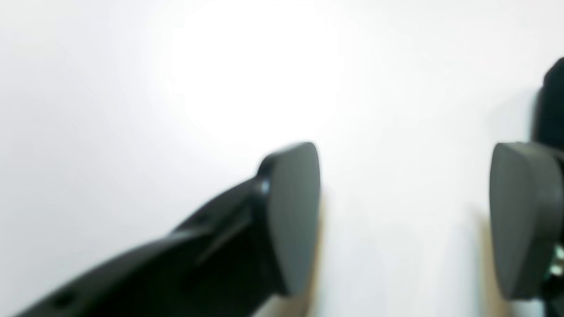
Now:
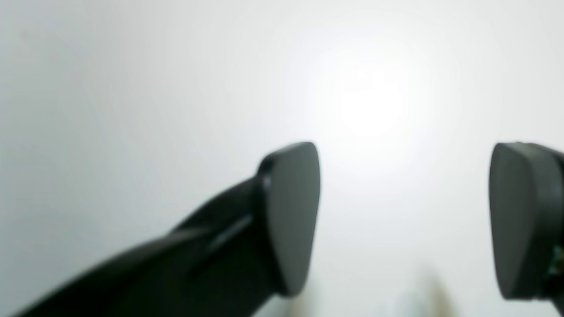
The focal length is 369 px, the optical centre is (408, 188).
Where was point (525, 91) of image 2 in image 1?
out of view
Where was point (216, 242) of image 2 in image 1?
on the gripper
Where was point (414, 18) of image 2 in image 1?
out of view
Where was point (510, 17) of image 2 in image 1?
out of view
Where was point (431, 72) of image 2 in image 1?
out of view
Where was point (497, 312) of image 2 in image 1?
out of view
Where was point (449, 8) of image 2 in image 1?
out of view
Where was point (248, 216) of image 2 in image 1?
on the gripper
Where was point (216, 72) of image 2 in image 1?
out of view
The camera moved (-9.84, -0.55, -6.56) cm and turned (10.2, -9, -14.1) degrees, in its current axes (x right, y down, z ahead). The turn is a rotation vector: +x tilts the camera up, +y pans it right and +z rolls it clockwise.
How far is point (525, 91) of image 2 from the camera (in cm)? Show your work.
In image 1: out of view, so can't triangulate
Depth ≈ 21.8 cm
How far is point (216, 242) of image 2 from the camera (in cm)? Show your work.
In image 1: it moves with the camera, so can't triangulate
Depth ≈ 7.0 cm
